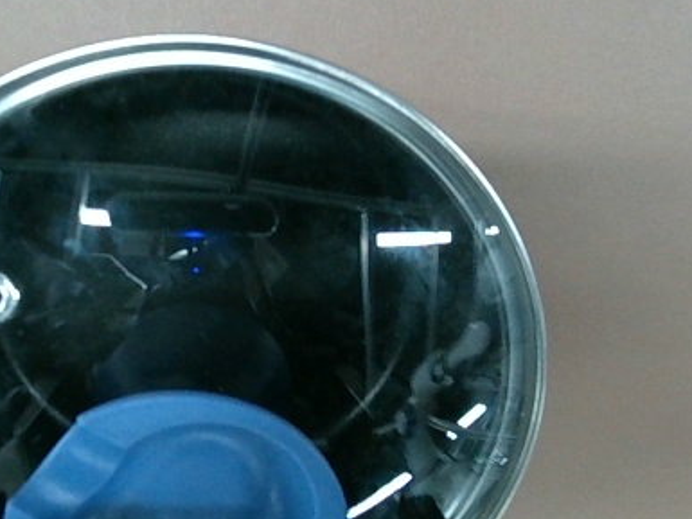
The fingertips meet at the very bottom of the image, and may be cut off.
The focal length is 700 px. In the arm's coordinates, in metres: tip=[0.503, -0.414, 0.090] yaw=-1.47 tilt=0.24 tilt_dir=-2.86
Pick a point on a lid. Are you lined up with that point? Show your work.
Lid: at (220, 216)
Where the gripper would land: (204, 509)
Error right in the image ≈ 0.007 m
Error up in the image ≈ 0.066 m
Image right, in the arm's axes = (cos(yaw), sin(yaw)) = (cos(-1.47), sin(-1.47)) = (0.101, -0.995)
Image up, in the arm's axes = (-sin(yaw), cos(yaw)) = (0.995, 0.101)
Move = error right × image right + error up × image up = 0.007 × (0.101, -0.995) + 0.066 × (0.995, 0.101) = (0.066, 0.000) m
Target = tip + move = (0.503, -0.414) + (0.066, 0.000) = (0.569, -0.414) m
Length of the move = √(0.066² + 0.000²) = 0.066 m
Lined up (within 0.02 m)? 0.066 ≥ 0.02, so no
